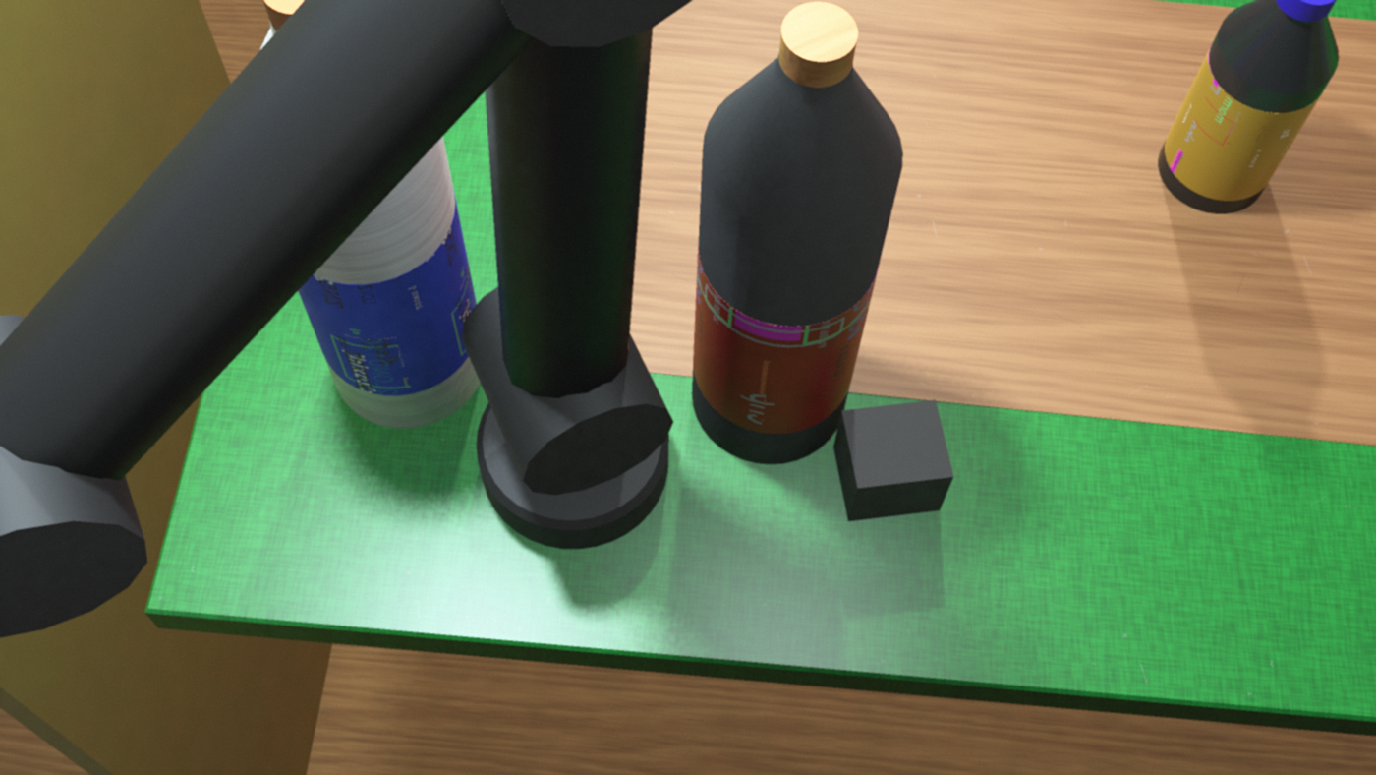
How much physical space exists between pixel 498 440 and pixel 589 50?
0.35m

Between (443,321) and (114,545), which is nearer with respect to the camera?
(114,545)

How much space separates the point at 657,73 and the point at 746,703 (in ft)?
3.12

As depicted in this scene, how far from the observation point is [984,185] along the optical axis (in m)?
0.95

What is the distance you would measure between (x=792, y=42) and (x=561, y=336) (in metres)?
0.16

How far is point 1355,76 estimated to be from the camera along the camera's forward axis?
99.6 cm

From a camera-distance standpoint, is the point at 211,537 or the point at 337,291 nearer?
the point at 337,291

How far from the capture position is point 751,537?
2.759ft

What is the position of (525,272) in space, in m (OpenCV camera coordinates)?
(-0.067, -0.047, 0.637)

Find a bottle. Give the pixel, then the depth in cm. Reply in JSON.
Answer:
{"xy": [790, 242], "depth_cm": 66.0}

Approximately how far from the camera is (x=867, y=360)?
893 mm

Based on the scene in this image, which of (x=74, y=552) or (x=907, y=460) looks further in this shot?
(x=907, y=460)

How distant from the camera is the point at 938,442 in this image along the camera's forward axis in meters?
0.82

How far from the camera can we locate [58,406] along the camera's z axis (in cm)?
50.7

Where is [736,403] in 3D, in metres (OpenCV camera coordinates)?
(0.025, 0.008, 0.806)

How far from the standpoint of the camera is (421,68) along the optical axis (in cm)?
47.3

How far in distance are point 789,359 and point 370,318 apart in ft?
0.68

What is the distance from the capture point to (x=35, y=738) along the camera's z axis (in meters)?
1.72
